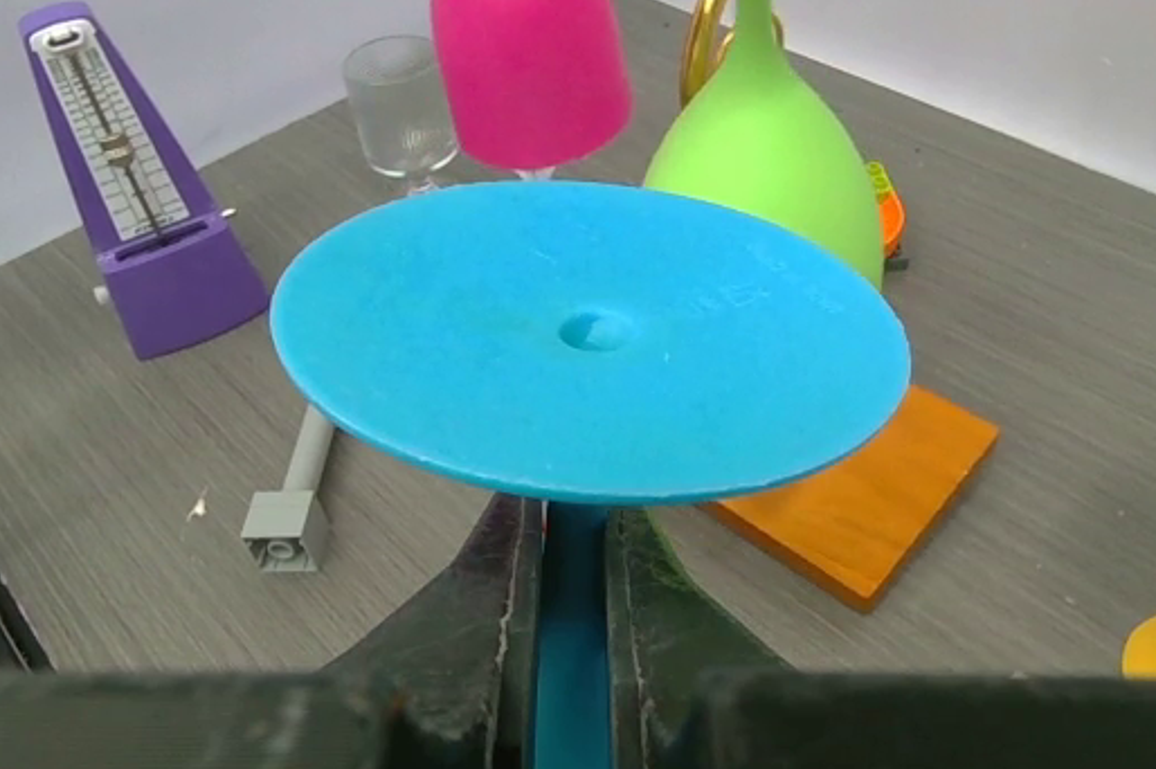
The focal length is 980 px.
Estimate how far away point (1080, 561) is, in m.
0.474
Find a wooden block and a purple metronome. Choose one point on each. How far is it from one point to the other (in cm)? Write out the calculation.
Wooden block: pixel (840, 525), depth ≈ 47.5 cm
Purple metronome: pixel (183, 288), depth ≈ 61.1 cm
Offset across the image ≈ 40.2 cm
Depth offset = 61.1 - 47.5 = 13.6 cm
Straight-line distance = √(offset across the image² + depth offset²) = √(40.2² + 13.6²) = 42.4 cm
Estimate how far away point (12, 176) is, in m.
0.760
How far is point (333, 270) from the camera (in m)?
0.119
